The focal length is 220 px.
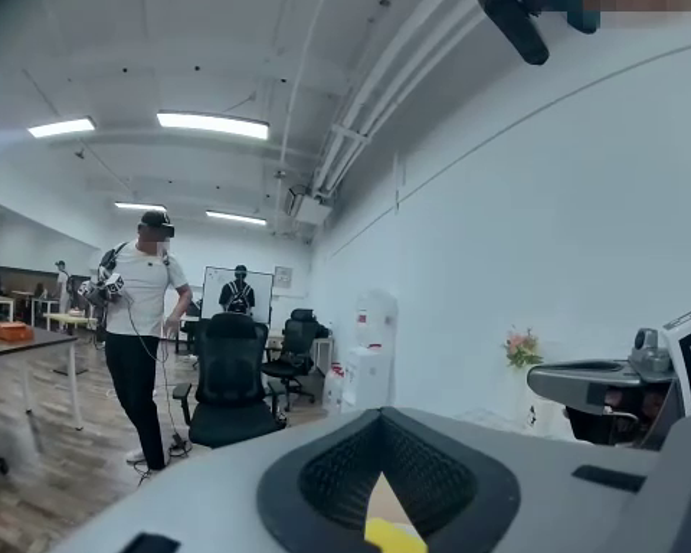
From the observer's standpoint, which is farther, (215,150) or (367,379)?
(215,150)

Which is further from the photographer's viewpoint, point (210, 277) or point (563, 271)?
point (210, 277)

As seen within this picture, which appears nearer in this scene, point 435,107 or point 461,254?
point 461,254

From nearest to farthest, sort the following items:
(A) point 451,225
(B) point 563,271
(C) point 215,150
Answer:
(B) point 563,271 < (A) point 451,225 < (C) point 215,150

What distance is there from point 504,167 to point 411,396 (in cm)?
151.1

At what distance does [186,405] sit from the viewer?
102.1 centimetres

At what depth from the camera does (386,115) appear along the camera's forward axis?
63.74 inches

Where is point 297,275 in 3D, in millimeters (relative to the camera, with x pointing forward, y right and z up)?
(5516, -1222, 28)

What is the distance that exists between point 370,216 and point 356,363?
1.656m

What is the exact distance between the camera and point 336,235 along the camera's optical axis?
12.589 ft

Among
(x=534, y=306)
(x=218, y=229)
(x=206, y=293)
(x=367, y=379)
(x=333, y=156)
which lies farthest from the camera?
(x=218, y=229)

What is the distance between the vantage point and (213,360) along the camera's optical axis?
133.2 cm

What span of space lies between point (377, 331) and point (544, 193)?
138.5 cm

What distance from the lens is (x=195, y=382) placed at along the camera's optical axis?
2644 millimetres

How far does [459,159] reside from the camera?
1.230 m

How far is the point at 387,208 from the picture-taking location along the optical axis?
2.109 m

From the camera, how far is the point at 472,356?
3.008 ft

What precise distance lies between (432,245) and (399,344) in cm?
77.9

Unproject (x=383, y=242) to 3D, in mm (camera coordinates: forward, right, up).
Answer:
(2087, 365, 333)

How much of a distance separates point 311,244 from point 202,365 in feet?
15.499

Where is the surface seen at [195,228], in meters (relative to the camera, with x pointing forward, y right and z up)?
(4.554, -3.434, 1.151)

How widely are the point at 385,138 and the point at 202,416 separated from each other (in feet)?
10.520

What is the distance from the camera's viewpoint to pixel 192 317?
400.1 cm
